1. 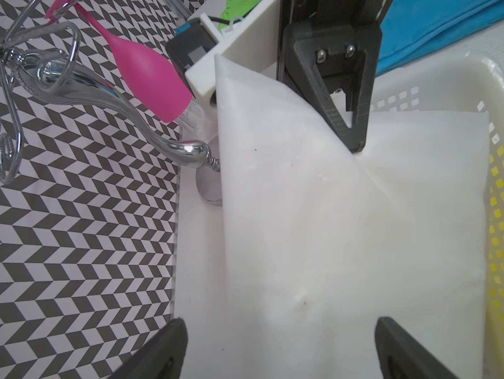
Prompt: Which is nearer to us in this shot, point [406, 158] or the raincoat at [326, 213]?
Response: The raincoat at [326, 213]

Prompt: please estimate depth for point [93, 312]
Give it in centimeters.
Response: 36.1 cm

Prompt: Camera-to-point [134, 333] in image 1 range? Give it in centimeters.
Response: 39.8 cm

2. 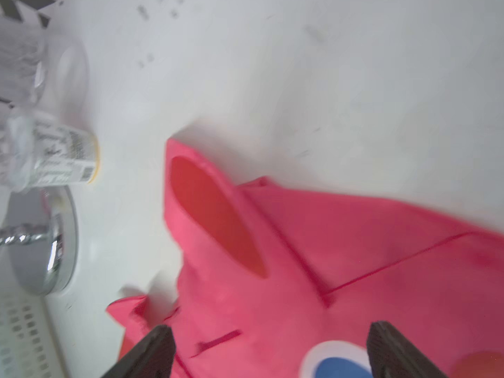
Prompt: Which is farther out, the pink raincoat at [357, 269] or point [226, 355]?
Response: Point [226, 355]

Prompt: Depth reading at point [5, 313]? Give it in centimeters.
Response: 25.9 cm

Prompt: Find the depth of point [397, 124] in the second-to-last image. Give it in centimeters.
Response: 14.8 cm

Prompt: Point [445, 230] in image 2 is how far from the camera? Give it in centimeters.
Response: 11.4 cm

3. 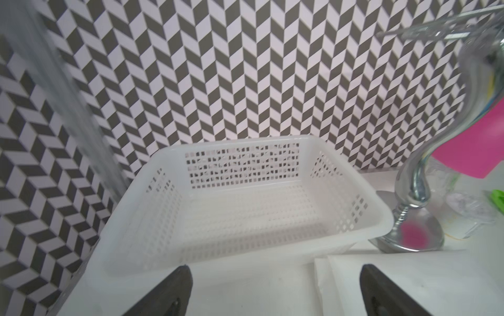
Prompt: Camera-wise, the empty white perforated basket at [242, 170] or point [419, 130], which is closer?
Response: The empty white perforated basket at [242, 170]

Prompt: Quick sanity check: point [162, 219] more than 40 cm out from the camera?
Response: Nope

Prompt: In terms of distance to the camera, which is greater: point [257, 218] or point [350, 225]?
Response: Point [257, 218]

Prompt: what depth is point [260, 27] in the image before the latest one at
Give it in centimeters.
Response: 15.9 cm

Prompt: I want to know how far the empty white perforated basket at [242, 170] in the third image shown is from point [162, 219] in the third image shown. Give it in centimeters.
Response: 18.2 cm

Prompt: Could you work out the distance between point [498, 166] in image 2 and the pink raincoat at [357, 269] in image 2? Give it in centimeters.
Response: 7.5 cm

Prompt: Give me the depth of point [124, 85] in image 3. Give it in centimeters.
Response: 31.6 cm

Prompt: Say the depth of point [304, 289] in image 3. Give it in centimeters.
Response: 25.7 cm

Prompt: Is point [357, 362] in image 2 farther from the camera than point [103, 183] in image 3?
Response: Nope

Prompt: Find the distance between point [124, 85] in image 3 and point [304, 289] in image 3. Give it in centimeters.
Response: 43.7 cm

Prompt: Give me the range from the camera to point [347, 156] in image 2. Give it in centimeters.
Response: 13.4 cm

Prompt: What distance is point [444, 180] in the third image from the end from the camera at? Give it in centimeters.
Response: 15.1 cm

